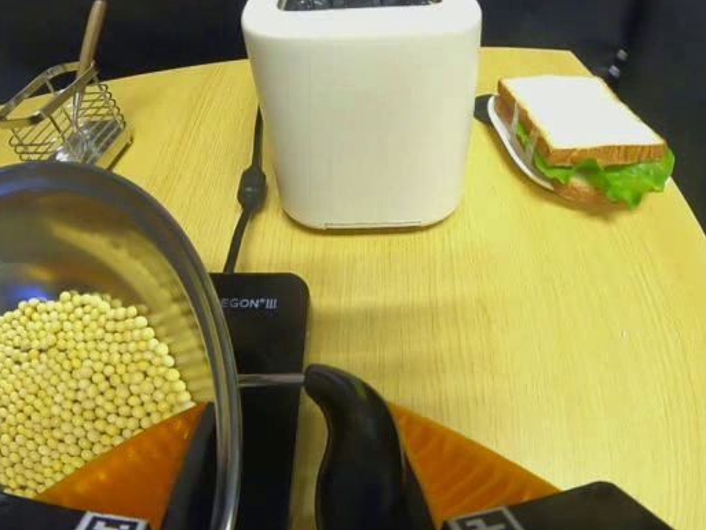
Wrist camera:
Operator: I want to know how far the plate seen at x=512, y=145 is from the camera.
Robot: 12.6 in
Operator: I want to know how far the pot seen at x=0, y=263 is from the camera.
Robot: 7.7 in
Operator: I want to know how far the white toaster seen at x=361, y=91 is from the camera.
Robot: 7.7 in
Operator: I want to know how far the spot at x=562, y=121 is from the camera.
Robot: 11.1 in
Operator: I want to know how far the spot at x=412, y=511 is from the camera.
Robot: 3.3 in
